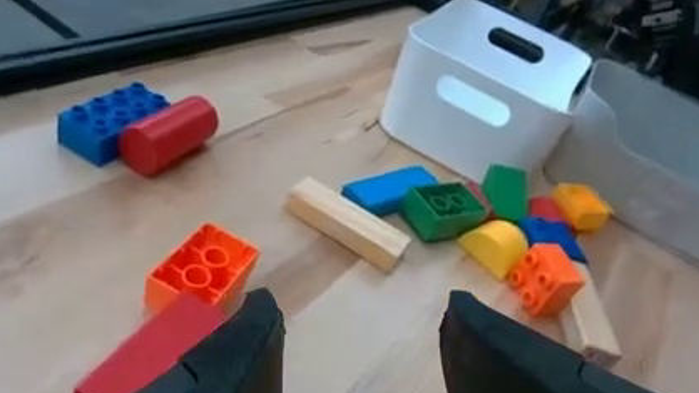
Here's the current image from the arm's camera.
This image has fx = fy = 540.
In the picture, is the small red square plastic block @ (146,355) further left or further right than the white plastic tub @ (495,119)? left
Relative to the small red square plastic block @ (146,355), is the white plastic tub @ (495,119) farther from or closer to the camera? farther
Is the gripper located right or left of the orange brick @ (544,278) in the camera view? left
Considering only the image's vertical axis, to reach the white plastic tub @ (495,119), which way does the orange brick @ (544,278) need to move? up
